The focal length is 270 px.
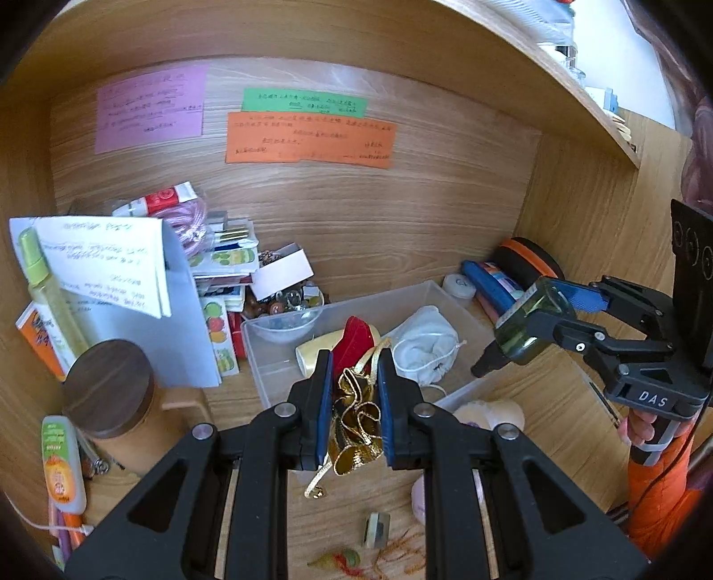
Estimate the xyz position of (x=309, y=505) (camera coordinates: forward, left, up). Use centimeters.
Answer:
(18.4, 4.2, -19.2)

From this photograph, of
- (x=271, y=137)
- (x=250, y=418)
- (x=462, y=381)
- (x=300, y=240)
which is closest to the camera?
(x=250, y=418)

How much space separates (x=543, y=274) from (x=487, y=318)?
13.0 centimetres

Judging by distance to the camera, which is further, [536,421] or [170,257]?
[536,421]

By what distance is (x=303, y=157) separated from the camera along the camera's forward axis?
0.298 m

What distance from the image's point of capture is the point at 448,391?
30.9 cm

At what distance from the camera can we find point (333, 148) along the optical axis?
30.4 centimetres

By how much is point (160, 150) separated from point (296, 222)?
20.3 centimetres

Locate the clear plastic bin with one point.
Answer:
(450, 308)

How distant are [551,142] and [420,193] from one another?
0.303m

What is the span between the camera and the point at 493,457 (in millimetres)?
61

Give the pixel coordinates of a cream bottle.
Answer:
(312, 353)

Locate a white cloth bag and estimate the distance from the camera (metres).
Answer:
(424, 348), 0.312 metres

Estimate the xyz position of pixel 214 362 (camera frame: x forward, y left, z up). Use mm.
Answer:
(261, 154, -80)

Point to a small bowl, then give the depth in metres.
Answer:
[290,326], 0.298 metres

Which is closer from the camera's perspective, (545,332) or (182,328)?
(545,332)

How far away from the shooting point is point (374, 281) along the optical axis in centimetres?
44.7

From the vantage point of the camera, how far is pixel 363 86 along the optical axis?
26.4 centimetres

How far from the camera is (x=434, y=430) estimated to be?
0.068m

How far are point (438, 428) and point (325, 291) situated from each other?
0.360 m

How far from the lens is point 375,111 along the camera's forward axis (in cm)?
28.9
